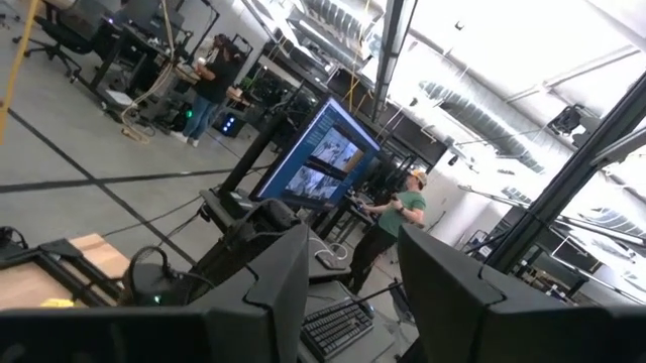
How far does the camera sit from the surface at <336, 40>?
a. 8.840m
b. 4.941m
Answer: b
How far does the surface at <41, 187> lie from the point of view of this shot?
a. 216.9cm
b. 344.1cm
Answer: a
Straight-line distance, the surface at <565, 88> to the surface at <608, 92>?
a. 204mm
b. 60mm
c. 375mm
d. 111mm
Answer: c
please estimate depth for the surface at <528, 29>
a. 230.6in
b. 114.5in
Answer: b
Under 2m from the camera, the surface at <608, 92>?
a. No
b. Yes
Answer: a
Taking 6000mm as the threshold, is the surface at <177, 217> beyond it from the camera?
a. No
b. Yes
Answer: a
